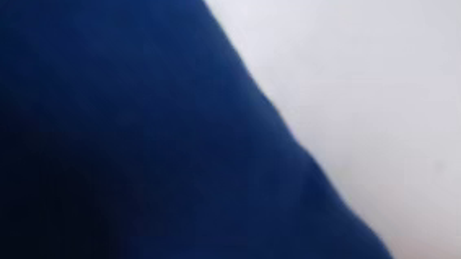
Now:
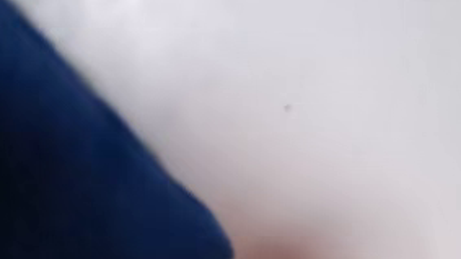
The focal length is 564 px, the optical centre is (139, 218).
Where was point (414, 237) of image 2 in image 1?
out of view
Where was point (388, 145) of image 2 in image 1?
out of view
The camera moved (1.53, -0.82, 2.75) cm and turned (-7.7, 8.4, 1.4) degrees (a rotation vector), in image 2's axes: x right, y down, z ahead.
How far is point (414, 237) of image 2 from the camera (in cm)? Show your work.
Same point in image 1: out of view, so can't triangulate
Depth by eye: about 12.3 cm
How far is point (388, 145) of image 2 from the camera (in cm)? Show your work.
Same point in image 1: out of view, so can't triangulate
Depth by eye: about 10.6 cm
